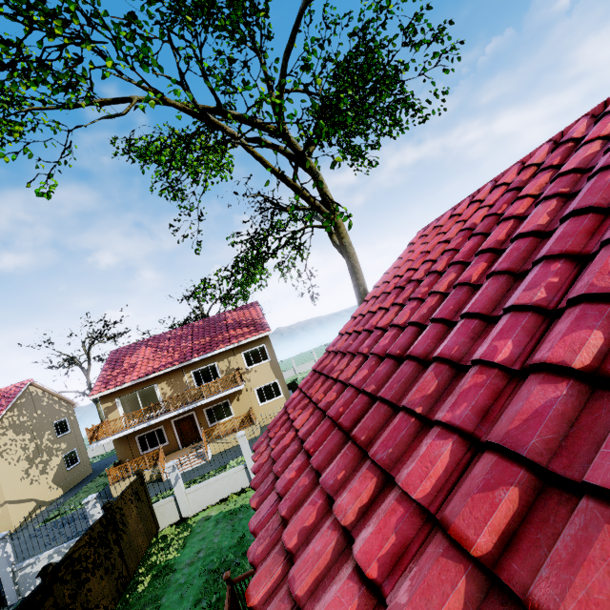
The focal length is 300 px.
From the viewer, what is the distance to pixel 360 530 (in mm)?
2092

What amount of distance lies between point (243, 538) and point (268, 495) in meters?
8.00

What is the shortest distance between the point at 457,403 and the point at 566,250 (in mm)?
1373

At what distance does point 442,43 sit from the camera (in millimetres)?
14898

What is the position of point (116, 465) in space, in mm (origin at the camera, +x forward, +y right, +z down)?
(21203, -13086, 11165)

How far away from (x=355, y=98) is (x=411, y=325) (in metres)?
10.6

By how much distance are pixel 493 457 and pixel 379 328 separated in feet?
10.4

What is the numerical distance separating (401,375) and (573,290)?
1.53 metres

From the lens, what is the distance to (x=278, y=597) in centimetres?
222

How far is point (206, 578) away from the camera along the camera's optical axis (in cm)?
877

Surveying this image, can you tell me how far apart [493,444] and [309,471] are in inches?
84.7

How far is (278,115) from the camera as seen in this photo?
20109 millimetres

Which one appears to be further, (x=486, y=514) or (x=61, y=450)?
(x=61, y=450)

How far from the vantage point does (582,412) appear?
142cm

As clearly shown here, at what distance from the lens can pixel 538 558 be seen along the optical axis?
1.18m

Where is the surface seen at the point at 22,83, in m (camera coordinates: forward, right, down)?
(9.27, -8.59, -6.73)

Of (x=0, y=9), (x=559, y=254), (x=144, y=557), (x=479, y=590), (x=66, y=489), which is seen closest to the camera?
(x=479, y=590)

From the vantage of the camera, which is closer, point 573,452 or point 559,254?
point 573,452

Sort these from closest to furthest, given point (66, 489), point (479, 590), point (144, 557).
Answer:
point (479, 590)
point (144, 557)
point (66, 489)

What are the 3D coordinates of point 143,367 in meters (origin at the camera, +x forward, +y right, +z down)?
(23.17, -12.27, 4.74)

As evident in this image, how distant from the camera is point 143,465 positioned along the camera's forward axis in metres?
20.3

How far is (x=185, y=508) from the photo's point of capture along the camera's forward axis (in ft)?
42.7

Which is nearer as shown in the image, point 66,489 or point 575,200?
point 575,200
